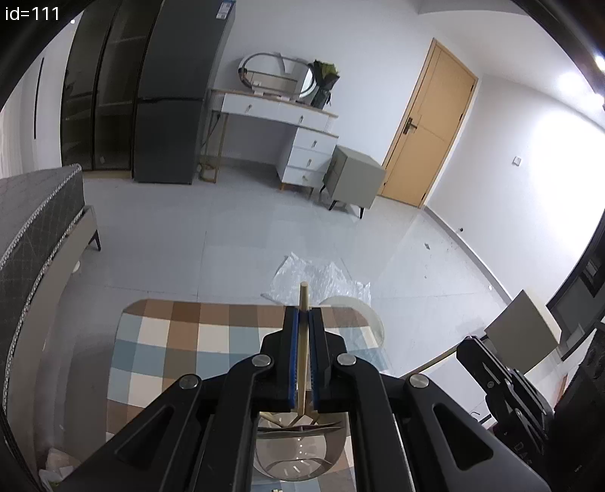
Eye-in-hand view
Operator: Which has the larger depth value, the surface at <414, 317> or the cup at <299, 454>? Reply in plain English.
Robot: Looks like the surface at <414, 317>.
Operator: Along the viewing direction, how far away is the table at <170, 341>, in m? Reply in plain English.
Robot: About 0.38 metres.
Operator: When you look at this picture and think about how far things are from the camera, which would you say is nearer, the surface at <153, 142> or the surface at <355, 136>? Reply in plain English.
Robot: The surface at <153, 142> is closer.
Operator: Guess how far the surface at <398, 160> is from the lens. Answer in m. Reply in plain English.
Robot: I'd estimate 2.37 metres.
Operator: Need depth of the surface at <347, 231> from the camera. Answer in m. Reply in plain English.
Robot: The depth is 1.69 metres.
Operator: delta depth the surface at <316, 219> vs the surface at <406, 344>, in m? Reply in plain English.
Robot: 0.68 metres, approximately.
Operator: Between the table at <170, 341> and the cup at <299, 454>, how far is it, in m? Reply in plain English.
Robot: I'd say 0.31 metres.
